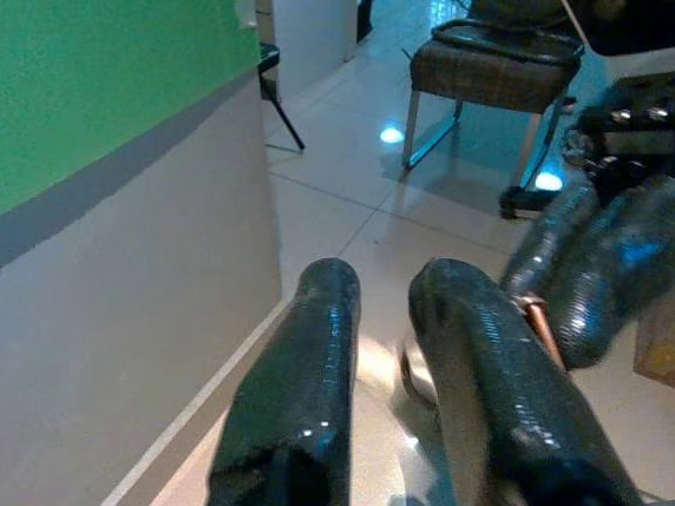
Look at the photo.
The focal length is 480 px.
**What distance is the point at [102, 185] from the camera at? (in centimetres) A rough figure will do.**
54 centimetres

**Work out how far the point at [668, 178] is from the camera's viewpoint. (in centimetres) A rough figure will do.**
13 centimetres

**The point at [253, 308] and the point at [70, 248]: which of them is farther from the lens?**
the point at [253, 308]

